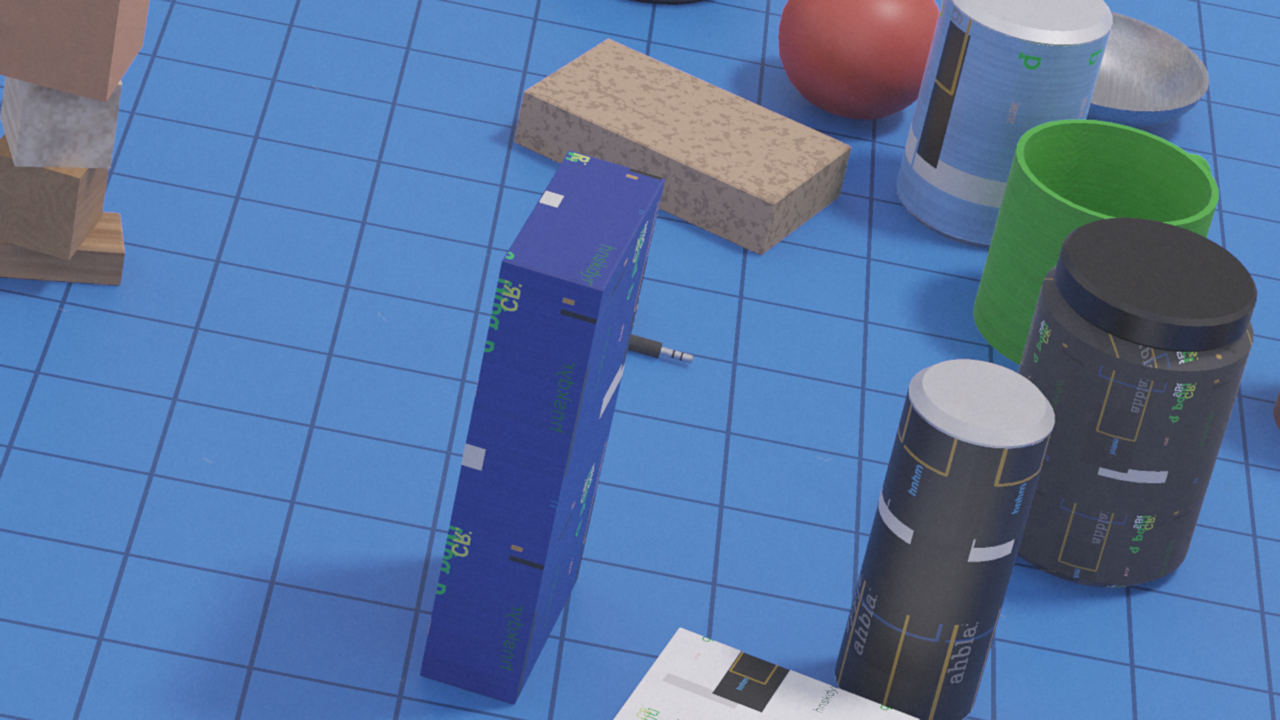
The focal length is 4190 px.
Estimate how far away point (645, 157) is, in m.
1.819
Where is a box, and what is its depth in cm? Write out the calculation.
Location: (540, 424)
Opposite edges: (479, 693), (596, 159)
Span in pixels = sqrt((596 - 479)^2 + (693 - 159)^2) = 547 px
Real span ≈ 19.6 cm
Distance = focal length * real span / span in pixels = 4190 * 19.6 / 547 = 150.1 cm
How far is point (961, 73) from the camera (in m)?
1.814
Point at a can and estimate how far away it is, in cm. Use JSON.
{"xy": [993, 102], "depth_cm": 181.1}
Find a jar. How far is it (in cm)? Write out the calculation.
Location: (1132, 396)
Opposite edges: (1071, 580), (1172, 225)
Span in pixels = sqrt((1172 - 1071)^2 + (580 - 225)^2) = 369 px
Real span ≈ 14.3 cm
Distance = focal length * real span / span in pixels = 4190 * 14.3 / 369 = 162.4 cm
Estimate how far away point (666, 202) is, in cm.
182.3
